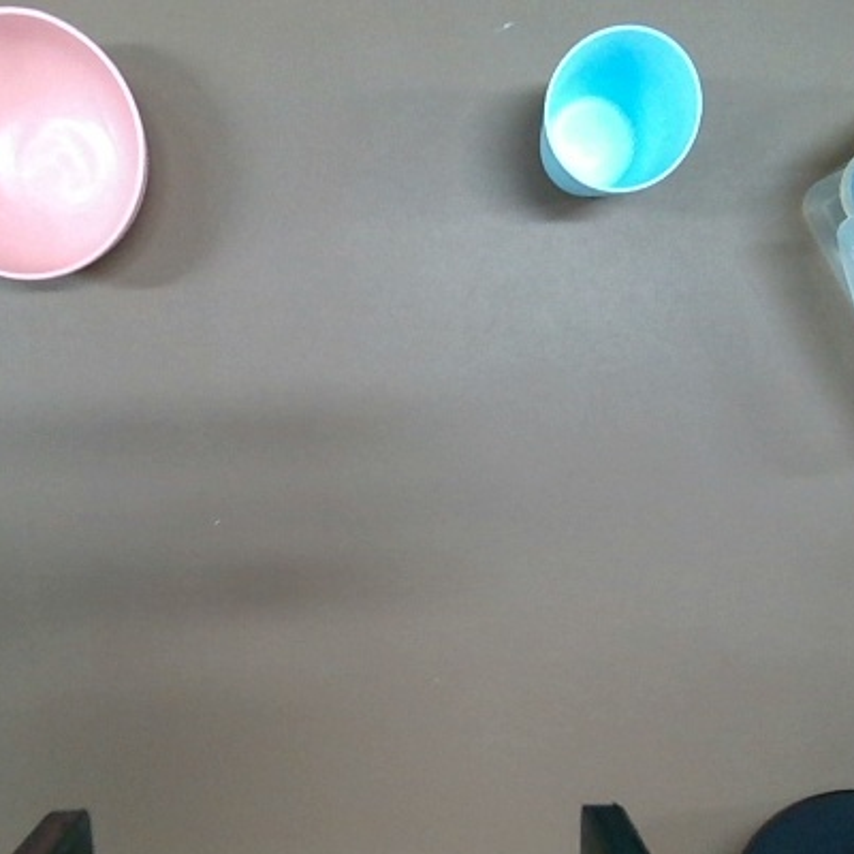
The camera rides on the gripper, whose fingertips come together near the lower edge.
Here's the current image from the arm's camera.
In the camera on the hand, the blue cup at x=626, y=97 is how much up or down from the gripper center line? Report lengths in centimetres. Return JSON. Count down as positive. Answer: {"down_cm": -25.7}
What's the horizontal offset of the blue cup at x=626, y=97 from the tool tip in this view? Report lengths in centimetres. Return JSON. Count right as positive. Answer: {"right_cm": 14.2}
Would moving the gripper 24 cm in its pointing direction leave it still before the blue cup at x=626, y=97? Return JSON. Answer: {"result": true}
